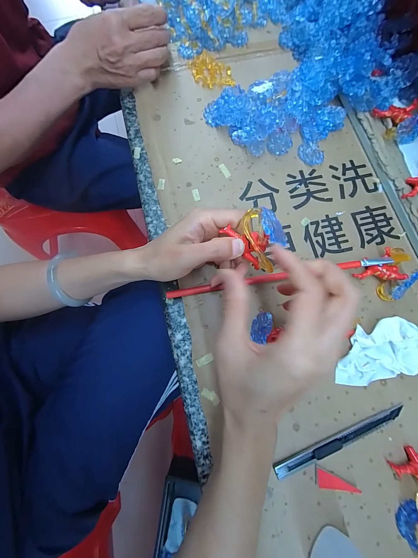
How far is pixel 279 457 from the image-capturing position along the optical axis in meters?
0.221

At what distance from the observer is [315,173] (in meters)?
0.298

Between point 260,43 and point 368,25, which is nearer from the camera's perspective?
point 368,25

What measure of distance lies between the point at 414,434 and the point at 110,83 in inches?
21.00

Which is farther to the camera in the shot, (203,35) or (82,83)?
(203,35)

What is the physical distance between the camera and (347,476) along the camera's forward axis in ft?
0.710

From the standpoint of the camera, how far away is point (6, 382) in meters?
0.318

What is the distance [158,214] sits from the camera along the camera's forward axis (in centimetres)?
29.0

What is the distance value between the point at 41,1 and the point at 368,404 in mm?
880

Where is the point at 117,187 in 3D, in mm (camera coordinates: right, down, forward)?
(-188, -187, 480)

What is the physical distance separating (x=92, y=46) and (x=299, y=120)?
265mm

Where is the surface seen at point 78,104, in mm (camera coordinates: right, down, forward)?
(-276, -367, 493)

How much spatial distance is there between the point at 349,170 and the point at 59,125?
1.698 ft

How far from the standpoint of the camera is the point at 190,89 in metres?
0.330

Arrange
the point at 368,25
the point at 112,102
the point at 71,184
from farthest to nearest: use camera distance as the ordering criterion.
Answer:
the point at 112,102 → the point at 71,184 → the point at 368,25

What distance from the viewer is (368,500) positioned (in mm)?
214

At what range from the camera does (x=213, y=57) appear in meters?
0.339

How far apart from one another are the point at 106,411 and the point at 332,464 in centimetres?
25.4

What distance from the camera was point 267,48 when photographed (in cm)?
35.3

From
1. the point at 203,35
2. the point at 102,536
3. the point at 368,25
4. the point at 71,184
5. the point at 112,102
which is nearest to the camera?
the point at 368,25

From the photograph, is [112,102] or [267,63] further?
[112,102]

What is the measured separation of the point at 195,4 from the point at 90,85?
0.636 ft

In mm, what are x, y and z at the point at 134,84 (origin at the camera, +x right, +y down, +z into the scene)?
(-100, -261, 314)
